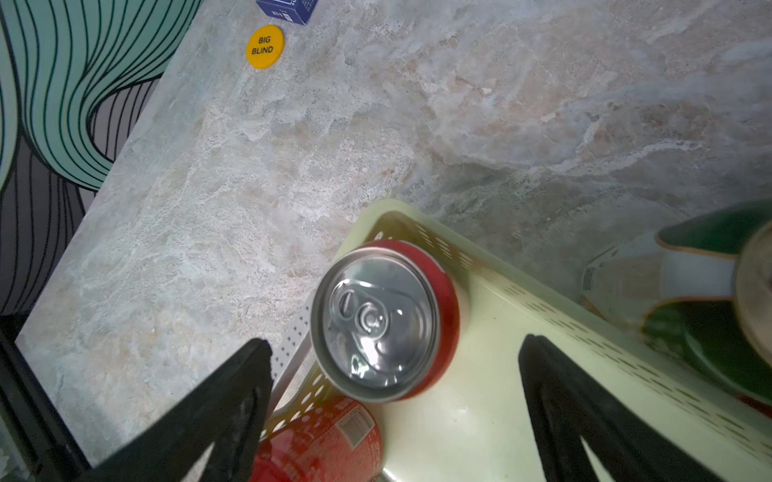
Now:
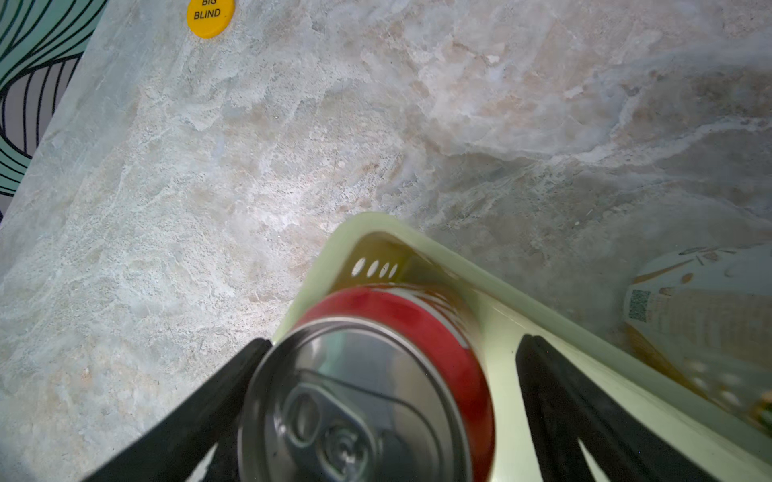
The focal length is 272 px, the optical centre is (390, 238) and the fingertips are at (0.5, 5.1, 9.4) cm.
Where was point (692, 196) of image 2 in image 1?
[638, 199]
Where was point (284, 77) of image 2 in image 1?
[321, 100]
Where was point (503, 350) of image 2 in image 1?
[486, 316]
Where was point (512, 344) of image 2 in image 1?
[493, 312]
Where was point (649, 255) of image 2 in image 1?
[603, 244]
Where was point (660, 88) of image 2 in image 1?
[615, 116]
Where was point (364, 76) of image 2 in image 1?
[385, 101]
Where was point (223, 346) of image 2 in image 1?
[264, 311]
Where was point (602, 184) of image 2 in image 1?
[569, 189]
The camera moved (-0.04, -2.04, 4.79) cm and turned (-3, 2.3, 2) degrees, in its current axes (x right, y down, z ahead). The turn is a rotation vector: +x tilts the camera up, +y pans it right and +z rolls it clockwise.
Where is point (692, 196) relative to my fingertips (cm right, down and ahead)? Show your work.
In image 1: (638, 199)
Lens distortion: small
Corrected for the turn = (638, 199) rotated by (3, -2.3, -2) degrees = (619, 178)
Shift in x = 619 - 692 = -73 px
Pixels from centre = 619 - 390 = 229 px
Depth = (focal length * move right - pixels from centre * move ahead) / shift = (272 * (-0.04) - 229 * 4.79) / (-73) = (-10.88 - 1096.91) / (-73) = -1107.79 / (-73) = 15.2 cm
Right of the camera: about 17.0 cm
Down from the camera: about -2.2 cm
Offset = (right, down, depth) - fingertips = (17.0, -2.2, 15.2) - (0.5, 5.1, 9.4) = (16.5, -7.3, 5.8) cm
Would closing now pinch that exact spot? no
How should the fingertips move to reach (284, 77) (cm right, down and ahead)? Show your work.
In image 1: (321, 100)
Lens distortion: small
Corrected for the turn = (321, 100) rotated by (3, -2.3, -2) degrees = (302, 83)
Shift in x = 302 - 284 = 18 px
Pixels from centre = 302 - 390 = -88 px
Depth = (focal length * move right - pixels from centre * move ahead) / shift = (272 * (-0.04) - (-88) * 4.79) / 18 = (-10.88 - (-421.52)) / 18 = 410.64 / 18 = 22.8 cm
Right of the camera: about -9.0 cm
Down from the camera: about -12.6 cm
Offset = (right, down, depth) - fingertips = (-9.0, -12.6, 22.8) - (0.5, 5.1, 9.4) = (-9.5, -17.7, 13.4) cm
Would closing now pinch that exact spot? no
